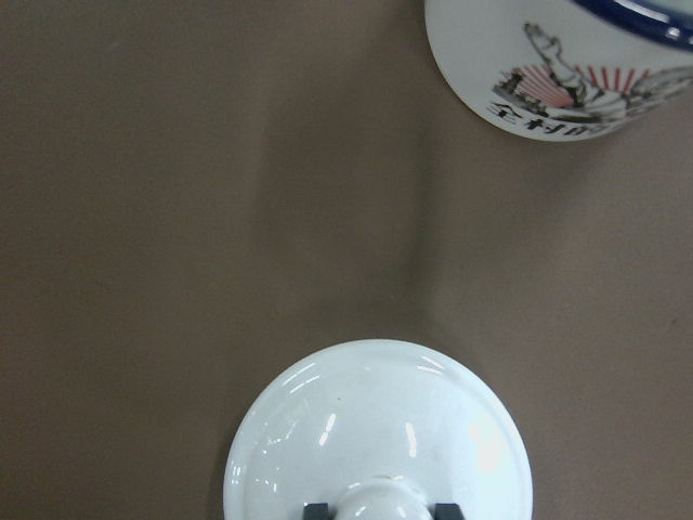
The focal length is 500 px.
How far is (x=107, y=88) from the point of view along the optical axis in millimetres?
196

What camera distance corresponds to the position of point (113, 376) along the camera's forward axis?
0.20 meters

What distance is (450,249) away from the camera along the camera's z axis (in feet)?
0.62

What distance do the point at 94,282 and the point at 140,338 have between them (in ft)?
0.09

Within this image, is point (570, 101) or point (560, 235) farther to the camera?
point (560, 235)

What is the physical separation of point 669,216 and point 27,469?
0.27 metres

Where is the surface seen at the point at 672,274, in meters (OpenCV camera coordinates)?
(0.122, 0.005, 0.188)

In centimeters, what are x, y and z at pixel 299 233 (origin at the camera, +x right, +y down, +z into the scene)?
(-1.8, -1.1, 19.3)

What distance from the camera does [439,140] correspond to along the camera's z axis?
0.625 ft

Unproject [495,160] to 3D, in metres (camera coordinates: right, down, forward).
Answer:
(0.056, -0.038, 0.190)

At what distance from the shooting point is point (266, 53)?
194mm

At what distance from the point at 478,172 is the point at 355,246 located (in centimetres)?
5.4

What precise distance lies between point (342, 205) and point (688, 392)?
0.485ft

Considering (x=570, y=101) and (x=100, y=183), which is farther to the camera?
(x=100, y=183)

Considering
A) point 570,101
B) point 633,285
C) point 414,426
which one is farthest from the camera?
point 633,285

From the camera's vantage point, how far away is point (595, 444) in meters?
0.19

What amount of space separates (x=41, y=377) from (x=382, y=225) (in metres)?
0.14

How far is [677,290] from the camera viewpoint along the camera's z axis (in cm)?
18.8

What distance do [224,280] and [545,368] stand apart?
0.13 m

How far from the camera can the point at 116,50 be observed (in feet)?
0.64

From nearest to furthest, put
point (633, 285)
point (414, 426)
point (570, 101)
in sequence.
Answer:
point (570, 101), point (414, 426), point (633, 285)

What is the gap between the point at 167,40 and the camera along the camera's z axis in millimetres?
195

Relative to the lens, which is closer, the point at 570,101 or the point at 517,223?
the point at 570,101
